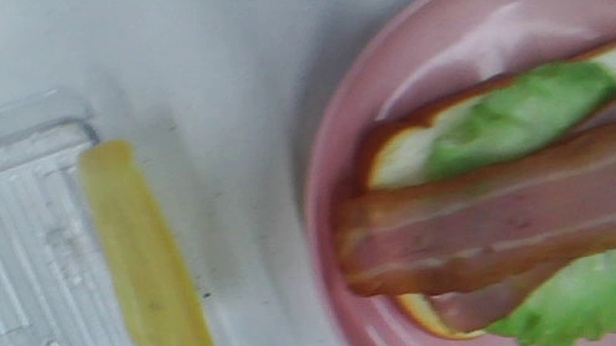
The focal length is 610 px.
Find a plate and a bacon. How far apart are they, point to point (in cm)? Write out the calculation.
Plate: at (474, 29), depth: about 25.0 cm
Bacon: at (575, 199), depth: about 23.6 cm
Difference in the image plane: about 7.8 cm
Depth difference = 25.0 - 23.6 = 1.4 cm
Distance = sqrt(difference in the image plane^2 + depth difference^2) = sqrt(7.8^2 + 1.4^2) = 7.9 cm
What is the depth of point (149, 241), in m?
0.197
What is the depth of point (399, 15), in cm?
22.6
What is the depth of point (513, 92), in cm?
23.7
